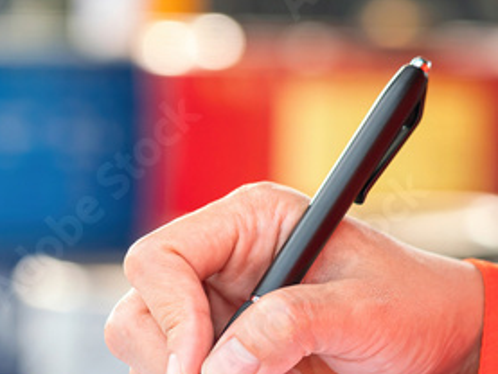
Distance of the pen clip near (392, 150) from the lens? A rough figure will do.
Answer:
50cm
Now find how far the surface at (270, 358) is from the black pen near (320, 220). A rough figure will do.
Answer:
4cm
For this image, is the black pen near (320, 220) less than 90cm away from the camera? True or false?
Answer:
true
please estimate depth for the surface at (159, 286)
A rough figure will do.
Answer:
49cm
